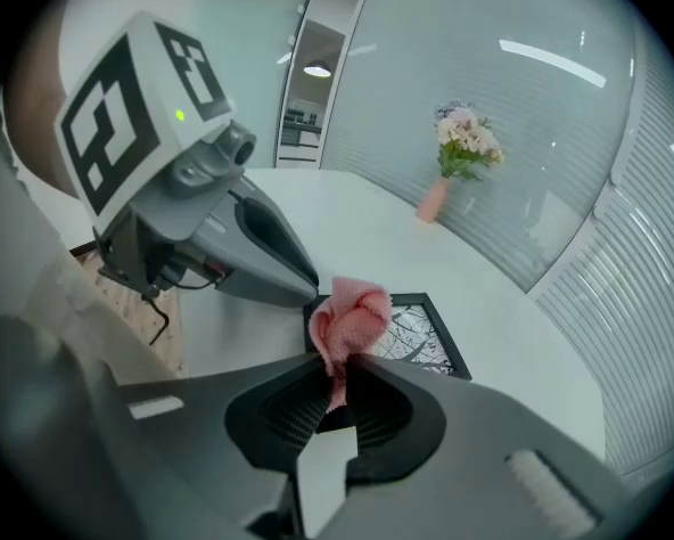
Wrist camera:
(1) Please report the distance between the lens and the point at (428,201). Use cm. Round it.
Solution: 41
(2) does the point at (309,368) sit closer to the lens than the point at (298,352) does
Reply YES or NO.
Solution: YES
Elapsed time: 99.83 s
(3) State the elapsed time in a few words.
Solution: 99.83 s
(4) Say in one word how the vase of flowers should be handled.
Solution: Gently
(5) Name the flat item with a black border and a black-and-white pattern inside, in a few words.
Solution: A black picture frame
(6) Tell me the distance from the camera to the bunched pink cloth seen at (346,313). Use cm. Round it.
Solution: 11
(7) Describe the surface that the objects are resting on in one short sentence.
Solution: The objects are on a smooth white tabletop.
